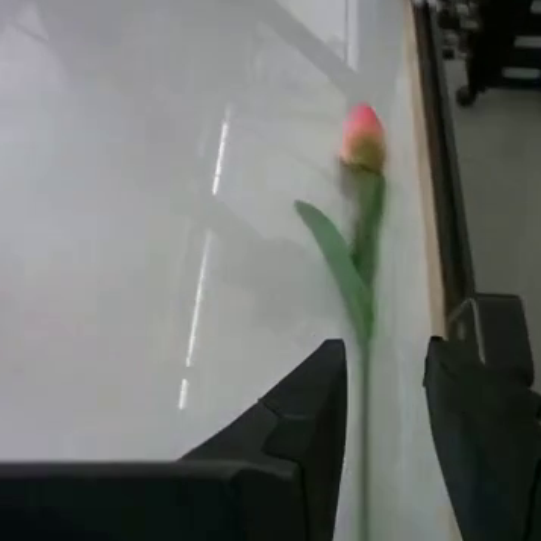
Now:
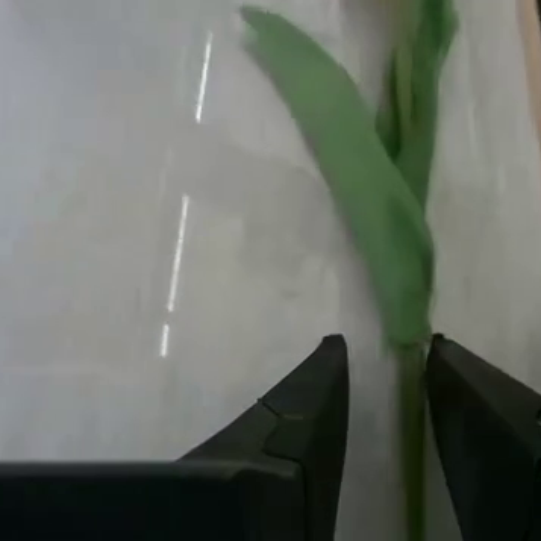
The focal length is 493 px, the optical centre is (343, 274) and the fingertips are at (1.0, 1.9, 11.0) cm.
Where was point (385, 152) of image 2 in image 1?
[353, 264]
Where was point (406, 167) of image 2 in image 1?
[367, 277]
